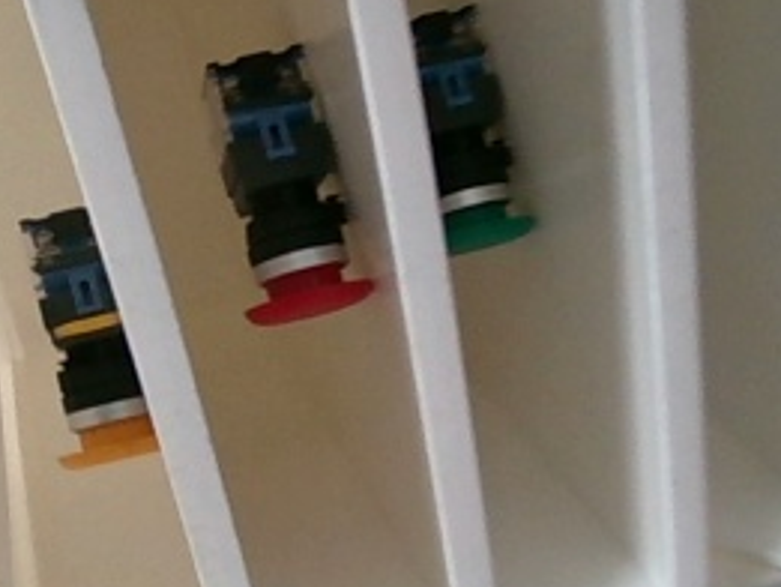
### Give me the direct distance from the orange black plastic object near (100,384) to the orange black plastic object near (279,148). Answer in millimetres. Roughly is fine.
88 millimetres

